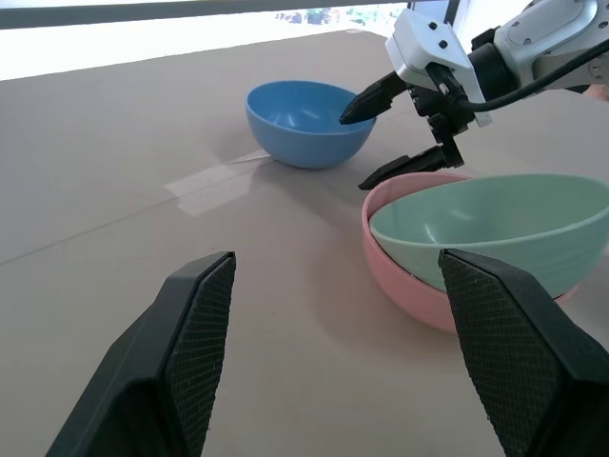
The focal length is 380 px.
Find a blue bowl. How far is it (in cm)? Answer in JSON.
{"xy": [310, 123], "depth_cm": 43.1}
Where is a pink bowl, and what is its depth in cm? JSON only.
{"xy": [419, 287], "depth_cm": 20.9}
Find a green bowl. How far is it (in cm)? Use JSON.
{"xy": [495, 228], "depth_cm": 26.7}
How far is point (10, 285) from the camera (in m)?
0.247
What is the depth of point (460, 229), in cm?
27.7
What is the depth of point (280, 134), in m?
0.348
